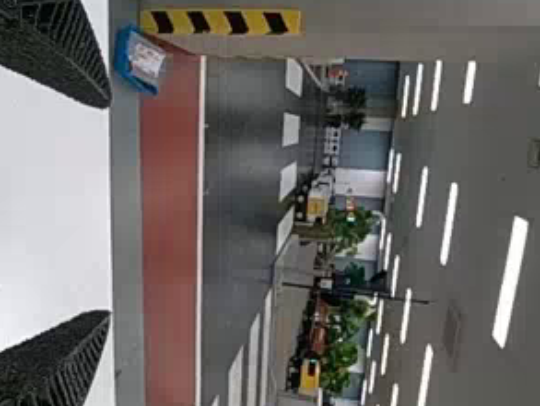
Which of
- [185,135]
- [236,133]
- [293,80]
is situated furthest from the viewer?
[293,80]

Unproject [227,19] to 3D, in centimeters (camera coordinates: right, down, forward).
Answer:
(-20.1, -86.9, 189.6)

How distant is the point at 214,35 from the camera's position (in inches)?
83.94

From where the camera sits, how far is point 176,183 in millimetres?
2702

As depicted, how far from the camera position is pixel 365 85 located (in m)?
13.28

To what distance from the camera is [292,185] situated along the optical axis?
8.21 m

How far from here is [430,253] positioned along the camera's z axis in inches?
287.85

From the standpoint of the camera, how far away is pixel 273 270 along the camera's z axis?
6.80m

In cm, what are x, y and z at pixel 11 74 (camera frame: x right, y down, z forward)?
(-21.0, -10.4, 32.3)

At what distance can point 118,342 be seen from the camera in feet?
6.93

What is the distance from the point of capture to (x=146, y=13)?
195.8 centimetres

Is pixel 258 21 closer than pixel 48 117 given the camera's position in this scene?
No

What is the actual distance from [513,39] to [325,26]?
0.87 meters

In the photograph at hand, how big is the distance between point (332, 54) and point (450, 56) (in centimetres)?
66.1

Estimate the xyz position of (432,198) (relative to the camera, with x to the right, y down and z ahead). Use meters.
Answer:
(3.060, -0.085, 7.523)

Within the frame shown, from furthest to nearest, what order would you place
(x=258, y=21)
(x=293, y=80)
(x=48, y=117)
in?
(x=293, y=80) > (x=258, y=21) > (x=48, y=117)

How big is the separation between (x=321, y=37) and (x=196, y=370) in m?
2.79

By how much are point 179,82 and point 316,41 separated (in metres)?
0.99

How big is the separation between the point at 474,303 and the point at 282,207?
352.0 centimetres

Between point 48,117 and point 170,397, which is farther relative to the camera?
point 170,397

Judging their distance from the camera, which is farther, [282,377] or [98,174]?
[282,377]

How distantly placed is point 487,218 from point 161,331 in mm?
3804

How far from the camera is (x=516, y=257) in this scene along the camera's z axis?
3655mm
